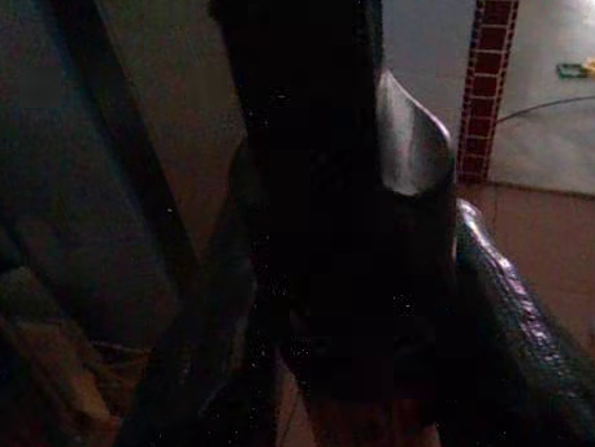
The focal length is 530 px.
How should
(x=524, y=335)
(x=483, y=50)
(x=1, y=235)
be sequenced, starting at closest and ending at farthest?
(x=524, y=335) → (x=1, y=235) → (x=483, y=50)

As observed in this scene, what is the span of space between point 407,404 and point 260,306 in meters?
0.026

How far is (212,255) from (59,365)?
783mm

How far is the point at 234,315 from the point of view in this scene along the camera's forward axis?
0.213 ft

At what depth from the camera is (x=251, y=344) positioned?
0.063 m

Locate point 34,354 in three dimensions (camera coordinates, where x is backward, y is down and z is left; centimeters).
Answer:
(-74.0, 17.7, 35.6)

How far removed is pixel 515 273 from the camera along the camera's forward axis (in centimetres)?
6.9

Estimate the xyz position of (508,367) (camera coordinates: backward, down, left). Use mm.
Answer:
(-59, 16, -24)

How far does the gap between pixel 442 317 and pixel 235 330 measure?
2.5 cm

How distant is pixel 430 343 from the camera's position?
0.219 ft

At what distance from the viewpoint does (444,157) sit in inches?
2.35

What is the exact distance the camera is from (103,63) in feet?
1.475

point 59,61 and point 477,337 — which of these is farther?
point 59,61

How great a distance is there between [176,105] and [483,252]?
1.664 ft

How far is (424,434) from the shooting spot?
0.273 feet

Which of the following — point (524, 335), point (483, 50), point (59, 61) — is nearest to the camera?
point (524, 335)

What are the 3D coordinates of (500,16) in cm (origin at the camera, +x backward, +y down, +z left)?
(-92.9, -37.1, -36.3)

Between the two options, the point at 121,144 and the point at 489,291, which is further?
the point at 121,144

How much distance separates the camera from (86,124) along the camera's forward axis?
502mm

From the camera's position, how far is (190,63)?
557 mm

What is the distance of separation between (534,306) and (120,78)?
455mm

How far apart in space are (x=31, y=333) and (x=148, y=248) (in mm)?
236
